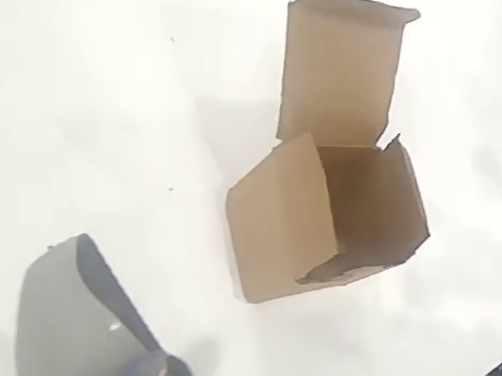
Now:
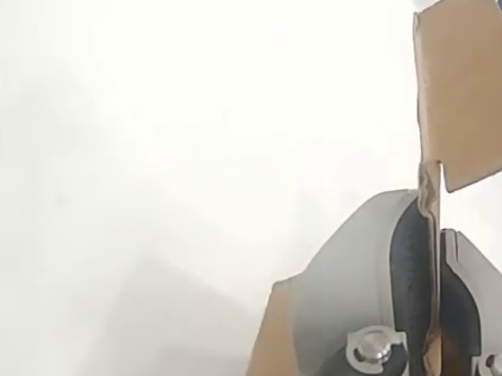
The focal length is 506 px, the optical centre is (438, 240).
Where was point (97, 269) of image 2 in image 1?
[179, 88]
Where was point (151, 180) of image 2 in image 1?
[225, 43]
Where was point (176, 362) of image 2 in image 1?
[213, 157]
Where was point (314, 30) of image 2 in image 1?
out of view
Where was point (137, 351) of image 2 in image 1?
[191, 142]
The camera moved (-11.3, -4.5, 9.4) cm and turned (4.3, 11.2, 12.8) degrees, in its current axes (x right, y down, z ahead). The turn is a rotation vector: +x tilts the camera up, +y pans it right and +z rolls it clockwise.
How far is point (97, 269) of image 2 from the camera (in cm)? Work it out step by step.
Same point in image 1: (179, 88)
Lens distortion: too large to triangulate
Estimated depth ≈ 21.8 cm
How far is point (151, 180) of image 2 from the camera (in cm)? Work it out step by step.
Same point in image 1: (225, 43)
Lens distortion: too large to triangulate
Estimated depth ≈ 25.2 cm
